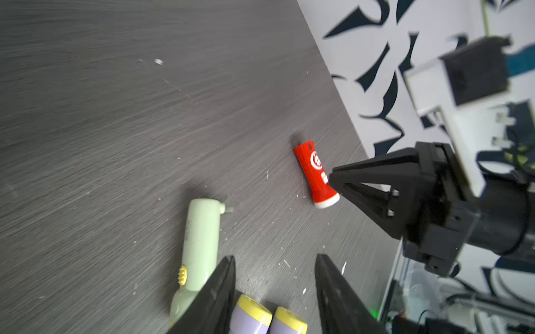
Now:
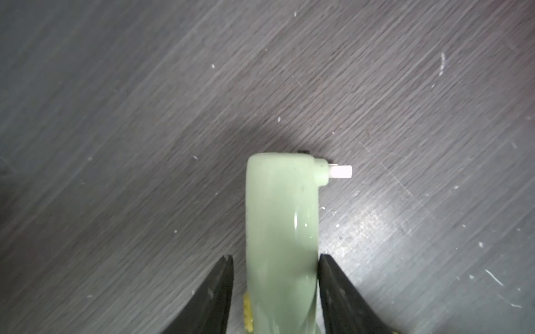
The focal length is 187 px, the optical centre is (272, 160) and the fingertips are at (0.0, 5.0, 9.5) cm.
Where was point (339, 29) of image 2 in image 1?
[233, 155]
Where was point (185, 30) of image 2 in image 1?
[168, 141]
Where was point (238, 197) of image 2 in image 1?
[178, 222]
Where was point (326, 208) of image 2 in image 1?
[222, 230]
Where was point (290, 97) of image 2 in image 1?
[211, 177]
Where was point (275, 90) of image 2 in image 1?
[206, 173]
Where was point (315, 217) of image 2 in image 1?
[218, 233]
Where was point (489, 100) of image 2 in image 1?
[282, 190]
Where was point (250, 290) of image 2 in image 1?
[188, 265]
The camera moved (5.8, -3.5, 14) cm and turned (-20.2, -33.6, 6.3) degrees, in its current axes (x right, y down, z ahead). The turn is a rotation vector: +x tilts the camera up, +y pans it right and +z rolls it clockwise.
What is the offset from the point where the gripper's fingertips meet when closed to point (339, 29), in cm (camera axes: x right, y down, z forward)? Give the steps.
In image 1: (233, 155)
Lens distortion: small, but non-square pixels can throw off triangulation
Depth ≈ 10.8 cm
Right of the camera ≈ 3.8 cm
Down from the camera ≈ -7.1 cm
Offset = (right, down, depth) − fingertips = (3.8, -7.1, 10.8) − (0.0, 5.0, 9.5) = (3.8, -12.1, 1.3) cm
Is that point where the fingertips would close? no
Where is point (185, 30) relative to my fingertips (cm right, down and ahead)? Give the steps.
In image 1: (168, 141)
Lens distortion: small
Without the rotation = (168, 141) rotated by (20.2, 33.6, -6.3) degrees = (279, 80)
Shift in x = 279 − 185 = 94 px
Pixels from centre = 279 − 272 = 7 px
Depth = (focal length × move right − pixels from centre × move ahead) ÷ shift = (187 × 5.8 − 7 × 14) ÷ 94 = (1084.6 − 98) ÷ 94 = 986.6 ÷ 94 = 10.5 cm
Right of the camera ≈ -4.9 cm
Down from the camera ≈ -6.9 cm
Offset = (right, down, depth) − fingertips = (-4.9, -6.9, 10.5) − (0.0, 5.0, 9.5) = (-4.9, -11.9, 1.0) cm
Is that point where the fingertips would close? no
